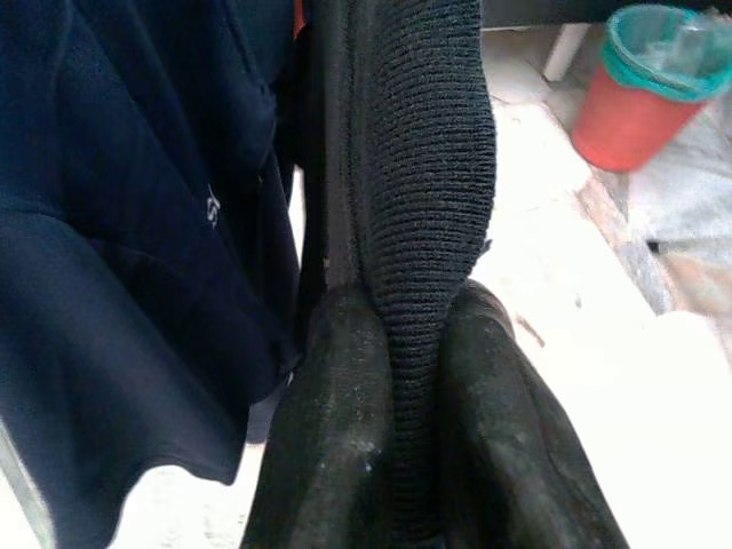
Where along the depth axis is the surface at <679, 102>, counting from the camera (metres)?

0.839

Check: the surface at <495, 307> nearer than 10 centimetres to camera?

Yep.

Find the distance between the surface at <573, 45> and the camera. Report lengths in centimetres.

110.3

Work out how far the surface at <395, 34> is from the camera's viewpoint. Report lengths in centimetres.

7.7

